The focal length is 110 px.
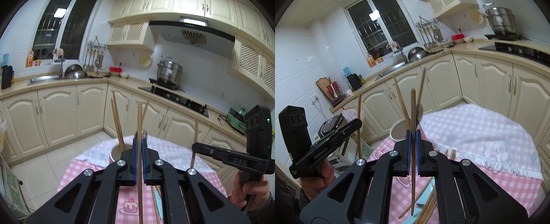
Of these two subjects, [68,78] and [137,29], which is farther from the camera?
[137,29]

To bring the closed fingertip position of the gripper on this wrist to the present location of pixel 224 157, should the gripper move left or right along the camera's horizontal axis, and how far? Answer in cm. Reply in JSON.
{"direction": "right", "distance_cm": 12.8}

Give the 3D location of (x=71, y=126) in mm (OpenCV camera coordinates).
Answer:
(-775, 129, 1058)

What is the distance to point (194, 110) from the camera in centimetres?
84.8

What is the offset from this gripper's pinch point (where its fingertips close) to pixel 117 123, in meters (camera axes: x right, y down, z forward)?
(-0.050, -0.015, 0.119)

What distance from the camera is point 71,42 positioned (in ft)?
3.515

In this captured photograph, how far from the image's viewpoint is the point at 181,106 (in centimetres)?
84.0

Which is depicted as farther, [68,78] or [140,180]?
[68,78]

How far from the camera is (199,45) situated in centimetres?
94.7

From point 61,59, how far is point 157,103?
1.275 m

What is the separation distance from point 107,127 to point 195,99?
120.7 centimetres

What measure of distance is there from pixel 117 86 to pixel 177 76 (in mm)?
674

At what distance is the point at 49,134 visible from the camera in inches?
32.23

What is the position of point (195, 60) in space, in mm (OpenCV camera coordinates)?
(739, -719, 1096)

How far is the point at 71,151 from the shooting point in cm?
103.8

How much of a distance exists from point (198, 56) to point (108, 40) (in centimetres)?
145.4

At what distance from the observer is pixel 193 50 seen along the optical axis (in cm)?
107.0

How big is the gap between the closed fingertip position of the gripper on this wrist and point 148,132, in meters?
0.957

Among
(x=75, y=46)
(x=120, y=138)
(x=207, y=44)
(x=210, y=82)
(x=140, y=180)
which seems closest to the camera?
(x=140, y=180)

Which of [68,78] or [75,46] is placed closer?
[68,78]

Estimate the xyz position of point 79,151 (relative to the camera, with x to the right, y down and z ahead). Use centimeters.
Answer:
(-71.7, 42.8, 108.5)

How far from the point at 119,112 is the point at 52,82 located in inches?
32.90

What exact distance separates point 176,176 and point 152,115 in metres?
0.945

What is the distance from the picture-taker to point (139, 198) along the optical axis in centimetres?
9.5

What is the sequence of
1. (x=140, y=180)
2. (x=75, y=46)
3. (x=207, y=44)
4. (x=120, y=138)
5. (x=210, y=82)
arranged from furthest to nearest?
(x=75, y=46), (x=210, y=82), (x=207, y=44), (x=120, y=138), (x=140, y=180)

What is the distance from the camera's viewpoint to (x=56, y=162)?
2.656 feet

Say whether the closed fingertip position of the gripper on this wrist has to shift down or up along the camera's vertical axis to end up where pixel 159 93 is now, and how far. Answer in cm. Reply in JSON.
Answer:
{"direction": "up", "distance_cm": 25.8}
